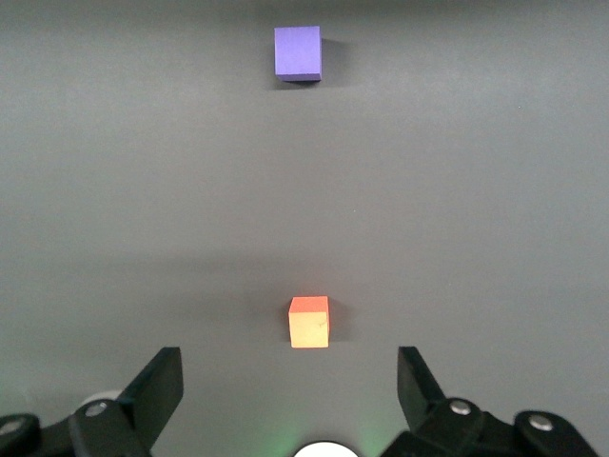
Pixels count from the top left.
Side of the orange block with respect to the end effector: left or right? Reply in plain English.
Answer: It's right for the orange block.
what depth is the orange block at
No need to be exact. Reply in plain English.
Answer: I'd estimate 59 cm.
